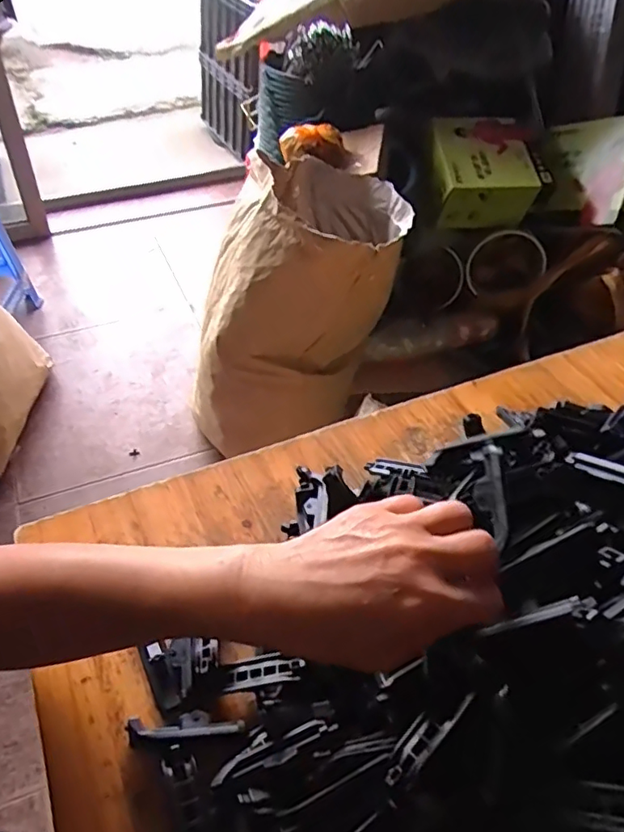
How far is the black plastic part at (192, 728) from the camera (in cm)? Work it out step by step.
Edges: (127, 734), (245, 723)
Physical size ≈ 7.0 cm
Size in the image = √((245 - 127)² + (734 - 723)²) = 119 px
Focal length ≈ 560 px
Distance = focal length × physical size / size in the image = 560 × 7.0 / 119 = 32.9 cm
